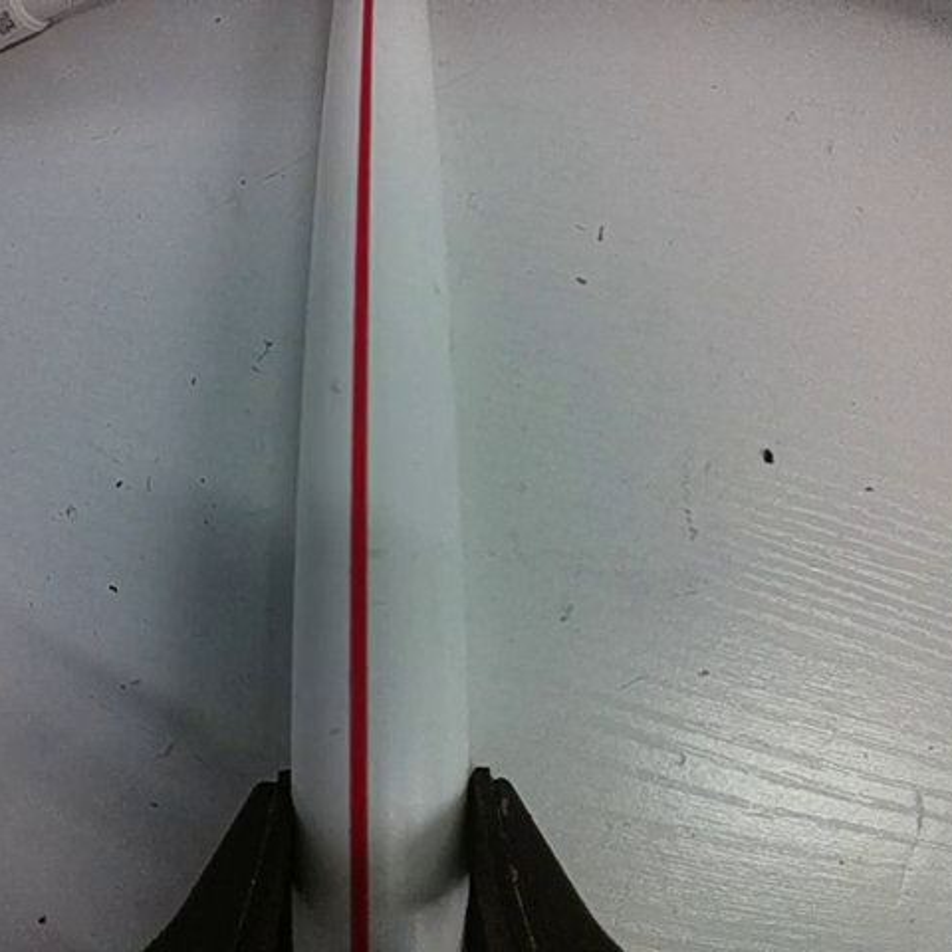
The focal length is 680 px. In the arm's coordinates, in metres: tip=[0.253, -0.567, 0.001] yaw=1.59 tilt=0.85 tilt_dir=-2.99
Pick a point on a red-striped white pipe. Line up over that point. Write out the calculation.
Red-striped white pipe: at (379, 758)
Going straight down, the gripper lands at: (393, 805)
Error right in the picture ≈ -0.001 m
Error up in the picture ≈ 0.008 m
Picture right, in the arm's axes = (cos(yaw), sin(yaw)) = (cos(1.59), sin(1.59)) = (-0.019, 1.000)
Picture up, in the arm's axes = (-sin(yaw), cos(yaw)) = (-1.000, -0.019)
Move = error right × picture right + error up × picture up = -0.001 × (-0.019, 1.000) + 0.008 × (-1.000, -0.019) = (-0.008, -0.001) m
Target = tip + move = (0.253, -0.567) + (-0.008, -0.001) = (0.245, -0.568) m
Length of the move = √((-0.008)² + (-0.001)²) = 0.008 m
Already lined up (within 0.02 m)? 0.008 < 0.02, so yes
